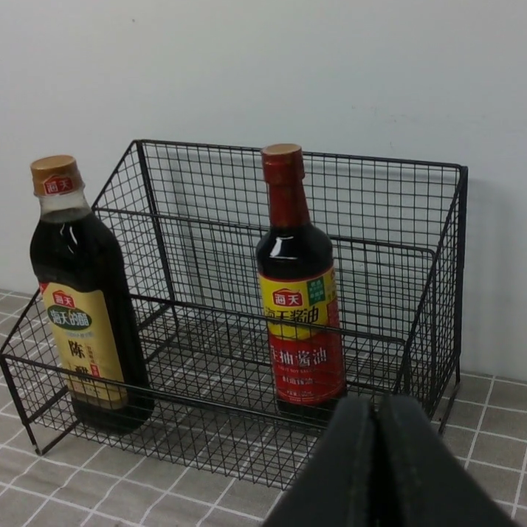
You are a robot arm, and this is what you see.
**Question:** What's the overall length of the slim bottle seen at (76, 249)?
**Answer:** close to 25 cm

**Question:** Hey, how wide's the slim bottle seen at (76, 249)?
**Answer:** I'd say 7 cm.

